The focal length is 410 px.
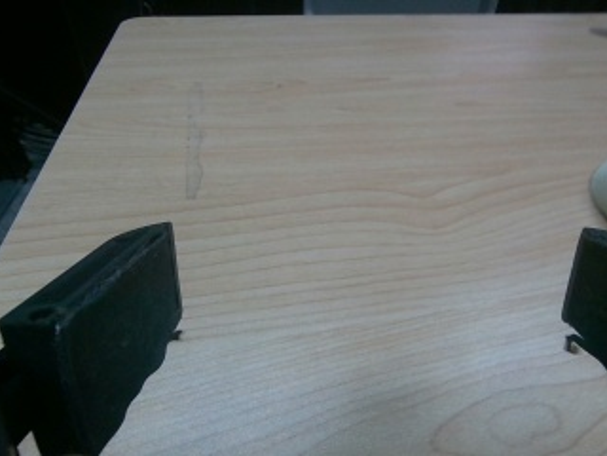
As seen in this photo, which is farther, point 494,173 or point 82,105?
point 82,105

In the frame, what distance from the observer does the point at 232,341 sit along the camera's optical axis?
0.150 meters

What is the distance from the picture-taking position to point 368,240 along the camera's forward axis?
7.48 inches

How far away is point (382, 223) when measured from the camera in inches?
7.82

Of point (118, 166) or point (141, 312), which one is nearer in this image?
point (141, 312)

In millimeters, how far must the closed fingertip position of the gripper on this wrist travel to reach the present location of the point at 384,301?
58

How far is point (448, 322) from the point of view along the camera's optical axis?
0.155 metres

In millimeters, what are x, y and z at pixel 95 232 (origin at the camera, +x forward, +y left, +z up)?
(194, 94, -2)

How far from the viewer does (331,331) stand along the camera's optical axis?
153mm

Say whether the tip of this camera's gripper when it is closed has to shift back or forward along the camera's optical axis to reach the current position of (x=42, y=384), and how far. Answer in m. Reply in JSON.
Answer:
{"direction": "back", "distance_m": 0.052}

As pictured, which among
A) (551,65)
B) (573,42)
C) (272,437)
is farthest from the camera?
(573,42)

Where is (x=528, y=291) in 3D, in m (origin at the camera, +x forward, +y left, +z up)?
(0.166, -0.095, -0.027)

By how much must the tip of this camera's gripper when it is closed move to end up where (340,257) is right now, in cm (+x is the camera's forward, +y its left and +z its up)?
(7.0, 0.2, -0.7)

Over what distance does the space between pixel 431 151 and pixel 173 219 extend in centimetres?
15.7

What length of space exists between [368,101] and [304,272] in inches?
7.11

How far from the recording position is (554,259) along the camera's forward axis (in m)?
0.180

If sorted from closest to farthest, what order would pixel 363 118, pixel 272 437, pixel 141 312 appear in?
pixel 141 312 → pixel 272 437 → pixel 363 118

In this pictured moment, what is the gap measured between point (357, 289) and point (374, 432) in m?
0.057

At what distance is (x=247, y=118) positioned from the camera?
0.280m

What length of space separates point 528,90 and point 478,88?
43 mm

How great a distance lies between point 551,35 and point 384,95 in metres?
0.293

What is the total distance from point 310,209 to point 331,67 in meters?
0.204

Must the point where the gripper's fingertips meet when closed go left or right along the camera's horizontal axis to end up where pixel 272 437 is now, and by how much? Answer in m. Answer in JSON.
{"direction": "left", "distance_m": 0.028}

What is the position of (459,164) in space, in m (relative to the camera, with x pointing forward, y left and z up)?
(0.241, -0.094, 0.038)

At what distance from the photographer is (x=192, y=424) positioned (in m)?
0.128

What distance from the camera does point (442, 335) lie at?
0.494 ft

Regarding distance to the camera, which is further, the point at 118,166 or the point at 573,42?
the point at 573,42
